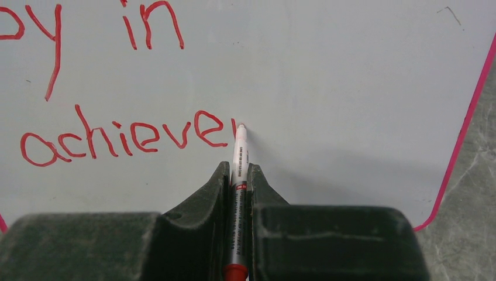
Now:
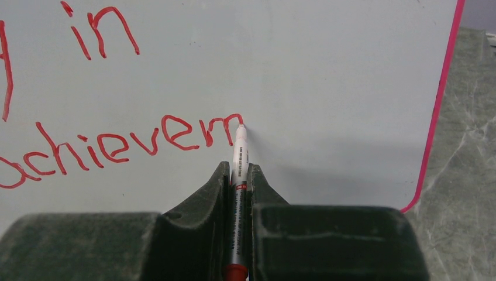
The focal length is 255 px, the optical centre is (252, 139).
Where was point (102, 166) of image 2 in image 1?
[131, 154]
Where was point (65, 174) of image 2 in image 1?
[94, 158]
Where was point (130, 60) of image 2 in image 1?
[172, 53]
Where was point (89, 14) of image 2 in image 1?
[142, 6]
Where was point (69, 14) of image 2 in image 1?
[123, 4]
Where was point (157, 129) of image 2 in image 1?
[189, 123]
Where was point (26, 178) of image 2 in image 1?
[57, 158]
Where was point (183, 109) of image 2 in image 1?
[218, 106]
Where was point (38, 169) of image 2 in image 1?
[70, 150]
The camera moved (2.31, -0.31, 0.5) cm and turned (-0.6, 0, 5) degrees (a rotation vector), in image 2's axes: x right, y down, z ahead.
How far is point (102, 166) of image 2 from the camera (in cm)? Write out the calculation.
Match in image 1: (131, 154)
Lens distortion: small
Without the rotation = (131, 154) rotated by (0.6, 0, -5) degrees = (133, 162)
Shift in x = 133 - 102 = 31 px
Pixels from centre = 133 - 252 = -119 px
Depth = (focal length * move right - pixels from centre * move ahead) / shift = (255 * 2.31 - (-119) * 0.5) / 31 = (589.05 - (-59.5)) / 31 = 648.55 / 31 = 20.9 cm
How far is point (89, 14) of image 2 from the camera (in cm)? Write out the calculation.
Match in image 1: (142, 6)
Lens distortion: small
Without the rotation = (142, 6) rotated by (0.6, 0, -5) degrees = (130, 13)
Shift in x = 130 - 89 = 41 px
Pixels from centre = 130 - 252 = -122 px
Depth = (focal length * move right - pixels from centre * move ahead) / shift = (255 * 2.31 - (-122) * 0.5) / 41 = (589.05 - (-61)) / 41 = 650.05 / 41 = 15.9 cm
